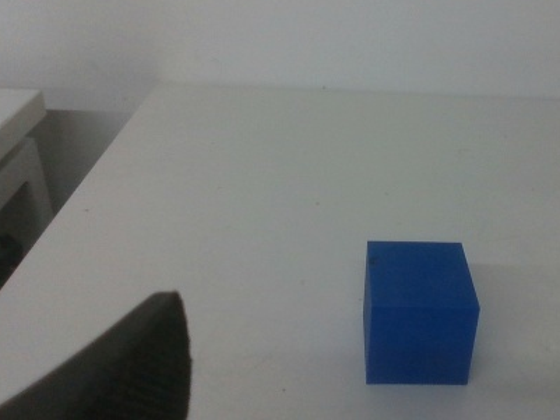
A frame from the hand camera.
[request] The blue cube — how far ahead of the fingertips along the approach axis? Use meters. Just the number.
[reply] 0.14
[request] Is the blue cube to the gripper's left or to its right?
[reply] right
